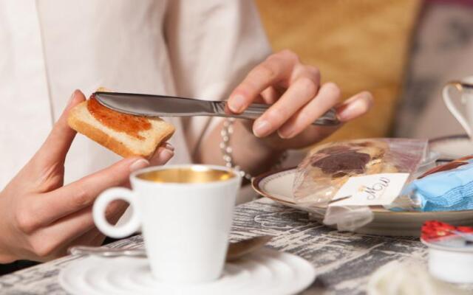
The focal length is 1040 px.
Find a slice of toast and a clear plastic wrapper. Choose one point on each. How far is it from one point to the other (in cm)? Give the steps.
Slice of toast: pixel (119, 130), depth ~ 76.5 cm
Clear plastic wrapper: pixel (349, 165), depth ~ 77.4 cm
Gap in the image plane ~ 17.3 cm
Depth gap = 77.4 - 76.5 = 0.9 cm
Total distance = sqrt(gap in the image plane**2 + depth gap**2) = sqrt(17.3**2 + 0.9**2) = 17.3 cm
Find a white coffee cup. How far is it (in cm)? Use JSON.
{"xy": [177, 218], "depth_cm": 60.2}
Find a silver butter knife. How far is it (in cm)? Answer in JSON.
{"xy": [188, 107], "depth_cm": 79.6}
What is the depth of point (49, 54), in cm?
106.4
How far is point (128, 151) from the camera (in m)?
0.76
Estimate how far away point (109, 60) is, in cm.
110.3
